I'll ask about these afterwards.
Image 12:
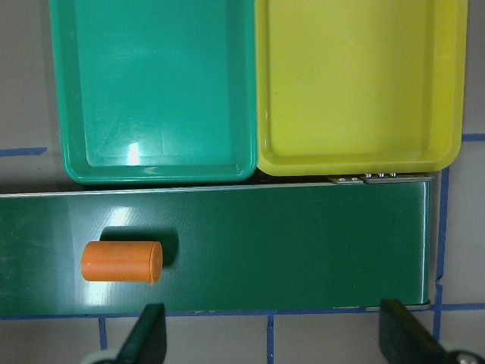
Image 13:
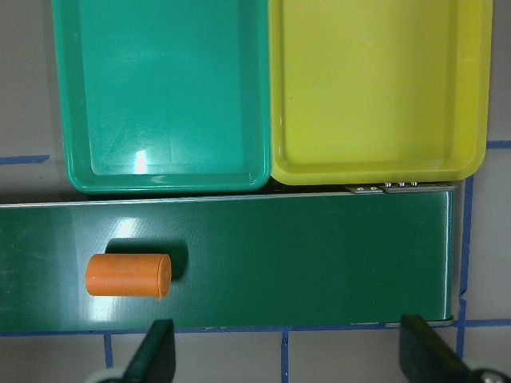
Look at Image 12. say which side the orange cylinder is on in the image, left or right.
left
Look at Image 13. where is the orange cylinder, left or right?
left
